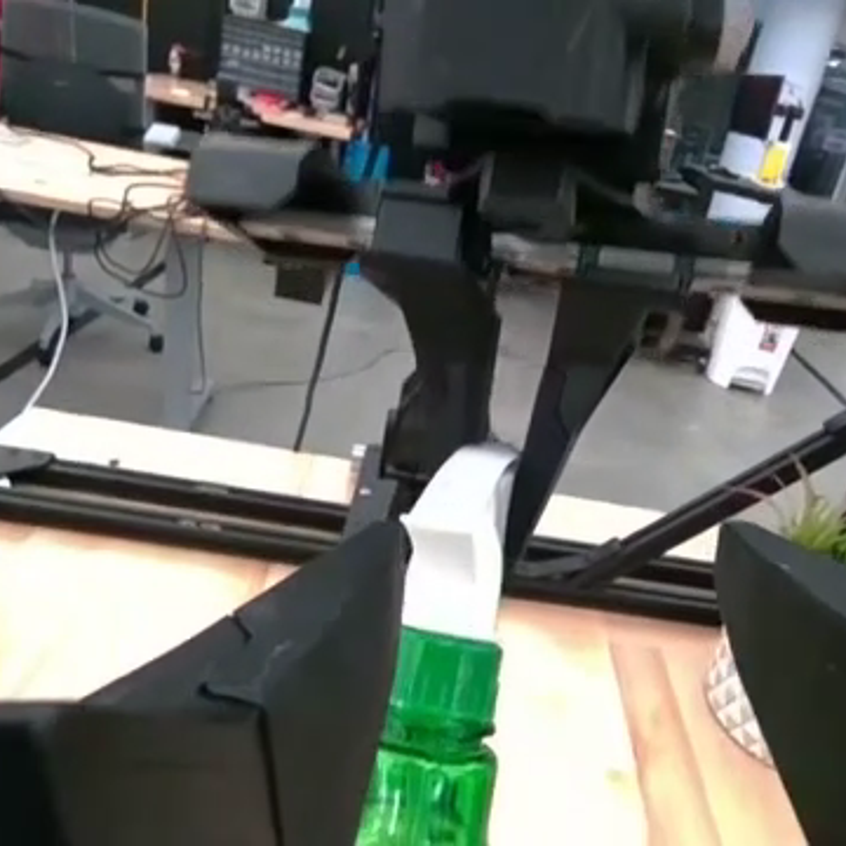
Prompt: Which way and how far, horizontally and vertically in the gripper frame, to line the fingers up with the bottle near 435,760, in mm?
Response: The gripper should go 22 mm to the left and 58 mm down.

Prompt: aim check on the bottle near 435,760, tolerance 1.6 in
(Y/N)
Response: N.

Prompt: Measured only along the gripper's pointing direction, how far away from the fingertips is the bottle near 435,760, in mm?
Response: 22 mm more.

